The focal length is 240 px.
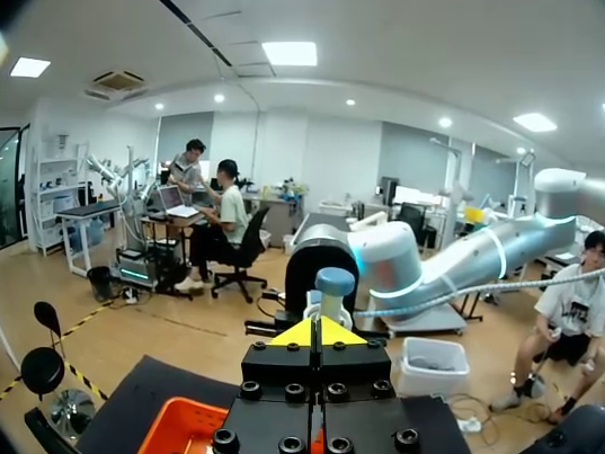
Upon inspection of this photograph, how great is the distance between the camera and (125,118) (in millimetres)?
3771

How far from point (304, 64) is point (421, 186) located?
12.049 feet

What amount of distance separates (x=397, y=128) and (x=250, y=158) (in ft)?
10.654

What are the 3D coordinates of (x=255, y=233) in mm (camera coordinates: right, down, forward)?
(-412, 59, 2062)

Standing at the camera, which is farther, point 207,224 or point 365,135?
point 365,135

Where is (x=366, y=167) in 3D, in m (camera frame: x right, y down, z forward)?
(1.346, -1.267, 4.820)

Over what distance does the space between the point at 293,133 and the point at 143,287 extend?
3.922 metres

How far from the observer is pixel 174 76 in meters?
2.672

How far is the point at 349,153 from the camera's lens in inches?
188.26

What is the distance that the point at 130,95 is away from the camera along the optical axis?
2960 mm

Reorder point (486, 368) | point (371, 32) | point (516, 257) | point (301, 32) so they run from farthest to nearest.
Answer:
1. point (301, 32)
2. point (371, 32)
3. point (486, 368)
4. point (516, 257)

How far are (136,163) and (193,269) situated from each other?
1537 mm

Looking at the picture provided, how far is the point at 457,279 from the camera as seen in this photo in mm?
323

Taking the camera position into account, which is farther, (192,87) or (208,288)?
(192,87)

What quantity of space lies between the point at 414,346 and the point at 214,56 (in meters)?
3.536

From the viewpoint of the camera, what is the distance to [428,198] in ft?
15.712

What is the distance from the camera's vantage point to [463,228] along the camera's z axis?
356.1 cm

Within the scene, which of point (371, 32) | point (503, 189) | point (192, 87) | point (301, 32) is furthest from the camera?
point (503, 189)

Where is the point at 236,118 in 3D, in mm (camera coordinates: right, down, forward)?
(-1490, -2394, 4781)

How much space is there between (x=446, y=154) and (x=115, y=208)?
6216mm

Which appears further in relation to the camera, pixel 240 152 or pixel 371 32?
pixel 240 152

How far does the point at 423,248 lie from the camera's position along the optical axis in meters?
4.321

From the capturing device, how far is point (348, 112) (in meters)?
4.348
